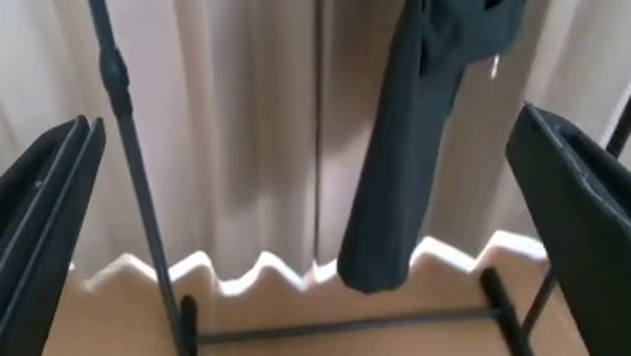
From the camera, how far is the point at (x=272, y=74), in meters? about 1.06m
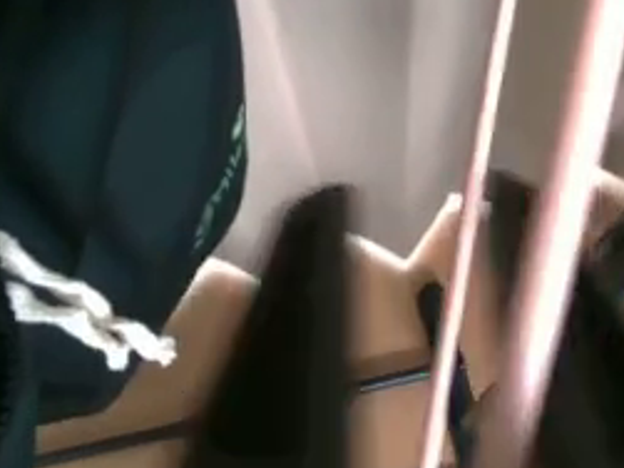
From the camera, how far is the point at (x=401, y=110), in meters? about 0.79m
